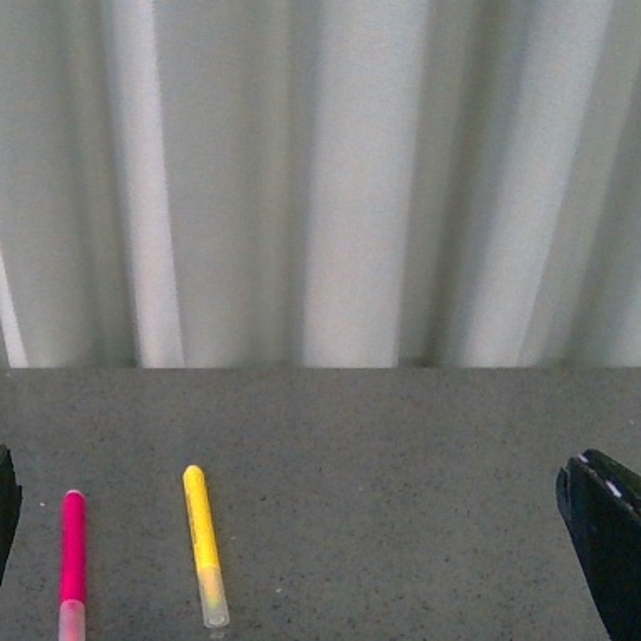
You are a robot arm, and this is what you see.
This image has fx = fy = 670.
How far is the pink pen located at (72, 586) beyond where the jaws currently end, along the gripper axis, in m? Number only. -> 0.201
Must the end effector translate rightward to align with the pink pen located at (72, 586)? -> No
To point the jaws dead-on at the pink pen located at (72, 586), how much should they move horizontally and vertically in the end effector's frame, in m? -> left: 0.103 / down: 0.284
